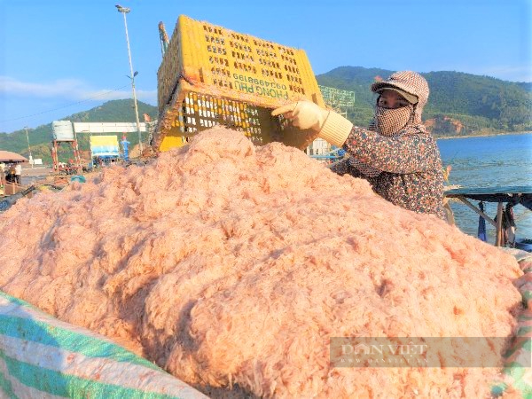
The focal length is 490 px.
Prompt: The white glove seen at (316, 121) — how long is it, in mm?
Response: 230mm

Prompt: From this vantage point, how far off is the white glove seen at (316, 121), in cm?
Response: 143.8cm

